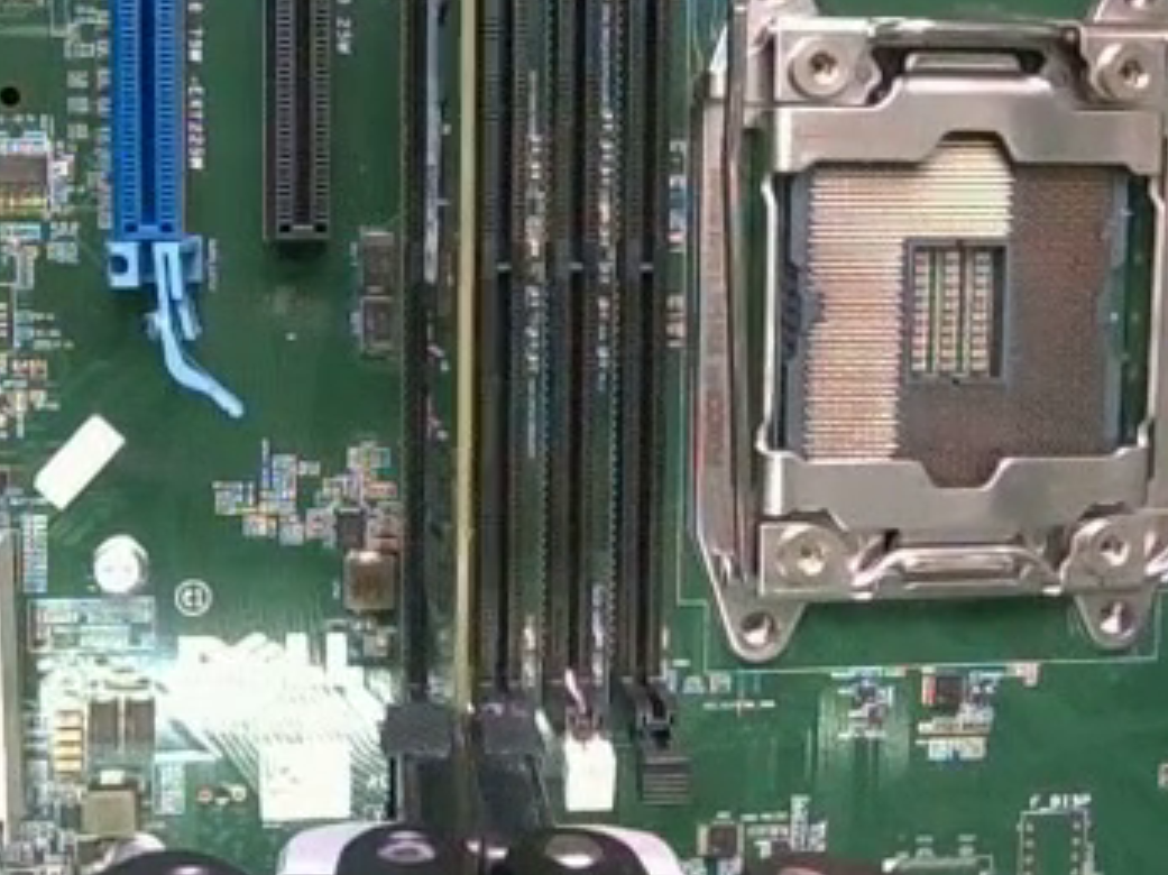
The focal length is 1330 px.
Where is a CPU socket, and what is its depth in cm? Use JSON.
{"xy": [947, 210], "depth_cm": 19.1}
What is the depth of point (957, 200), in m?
0.191
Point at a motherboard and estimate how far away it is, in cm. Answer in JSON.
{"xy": [385, 92], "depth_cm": 18.6}
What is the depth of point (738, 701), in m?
0.196
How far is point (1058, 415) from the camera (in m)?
0.195
